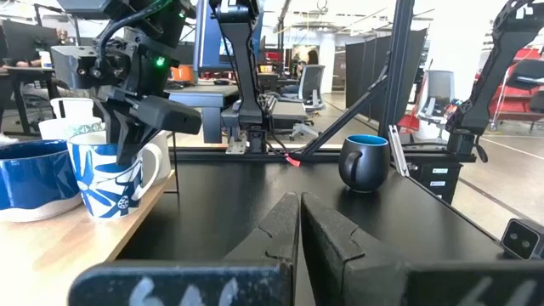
If a caption for this image read 'the dark blue mug at (40, 195) is on the right, the handle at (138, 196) is on the left', would the caption contain an error?
Answer:
yes
Does moving the handle a short way to the left in the image take it farther from the dark blue mug at (40, 195)?
Answer:
no
If you had to point to where the blue-and-white leaf-print mug at (112, 189) is, would you point left or right of centre?
Answer:
left
